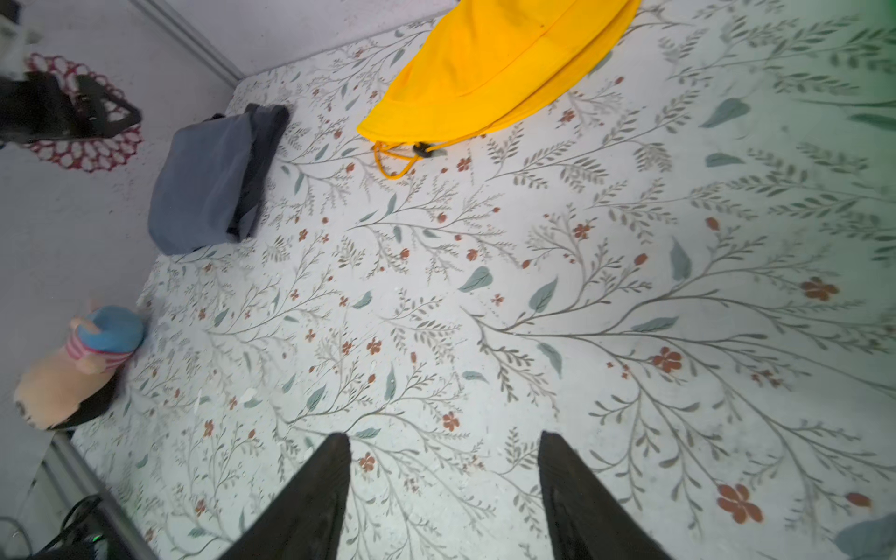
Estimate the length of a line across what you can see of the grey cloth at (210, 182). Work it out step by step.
Real size ≈ 22.4 cm
Endpoints: (188, 252), (233, 116)
Size in pixels = √((233 − 188)² + (252 − 116)²) = 143 px
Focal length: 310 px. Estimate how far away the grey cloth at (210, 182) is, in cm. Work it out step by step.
Depth = focal length × real size / size in pixels = 310 × 22.4 / 143 = 48.6 cm
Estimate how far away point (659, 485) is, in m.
0.19
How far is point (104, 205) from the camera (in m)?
0.58
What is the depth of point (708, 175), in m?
0.23
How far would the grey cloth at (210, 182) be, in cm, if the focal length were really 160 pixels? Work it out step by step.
Depth = focal length × real size / size in pixels = 160 × 22.4 / 143 = 25.1 cm
